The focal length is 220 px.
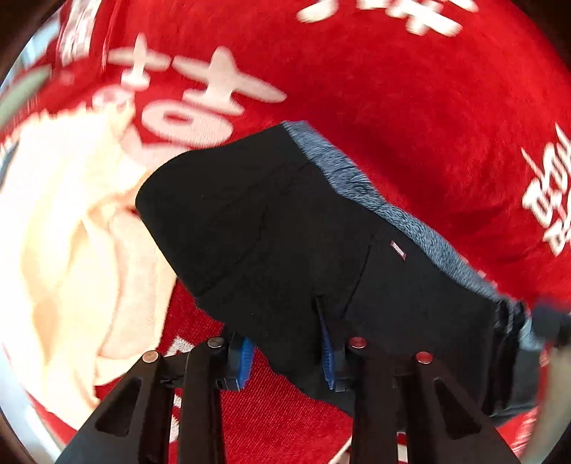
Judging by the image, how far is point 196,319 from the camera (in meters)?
0.144

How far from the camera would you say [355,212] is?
0.586ft

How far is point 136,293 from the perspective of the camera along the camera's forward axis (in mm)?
139

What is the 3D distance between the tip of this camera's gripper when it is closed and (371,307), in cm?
7.1

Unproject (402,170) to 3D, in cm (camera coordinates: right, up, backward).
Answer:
(13.2, 8.4, -21.7)

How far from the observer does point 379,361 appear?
0.067m

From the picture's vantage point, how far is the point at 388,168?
22.5cm

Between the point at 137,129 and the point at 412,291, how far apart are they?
37.0 cm

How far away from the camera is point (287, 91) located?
20.8 cm

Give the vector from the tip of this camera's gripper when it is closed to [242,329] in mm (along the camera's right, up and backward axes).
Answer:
(-21, -7, 31)

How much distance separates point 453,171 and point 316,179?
6.41 inches

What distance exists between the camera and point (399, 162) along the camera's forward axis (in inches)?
8.39

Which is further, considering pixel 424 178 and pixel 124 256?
pixel 424 178

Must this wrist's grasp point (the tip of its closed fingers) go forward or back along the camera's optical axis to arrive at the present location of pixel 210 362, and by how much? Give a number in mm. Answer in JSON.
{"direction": "back", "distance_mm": 61}

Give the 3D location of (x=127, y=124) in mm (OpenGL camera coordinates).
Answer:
(-221, 164, -210)

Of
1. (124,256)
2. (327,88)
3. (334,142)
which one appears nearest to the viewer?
(124,256)

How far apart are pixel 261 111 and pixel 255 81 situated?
0.042 metres

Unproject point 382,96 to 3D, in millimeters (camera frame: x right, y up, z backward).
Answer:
(96, 148, -171)

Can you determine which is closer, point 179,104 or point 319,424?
point 319,424

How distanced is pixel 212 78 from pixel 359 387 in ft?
1.129

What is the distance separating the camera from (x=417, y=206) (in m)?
0.240

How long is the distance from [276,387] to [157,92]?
0.414 m

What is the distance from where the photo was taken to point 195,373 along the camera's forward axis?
0.203ft

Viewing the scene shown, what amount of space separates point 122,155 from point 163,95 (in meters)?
0.143

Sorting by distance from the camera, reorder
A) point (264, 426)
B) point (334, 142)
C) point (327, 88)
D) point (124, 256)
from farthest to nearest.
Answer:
point (334, 142)
point (327, 88)
point (124, 256)
point (264, 426)

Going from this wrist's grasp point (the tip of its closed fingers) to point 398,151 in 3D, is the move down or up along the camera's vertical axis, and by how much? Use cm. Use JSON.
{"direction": "up", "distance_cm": 13.5}
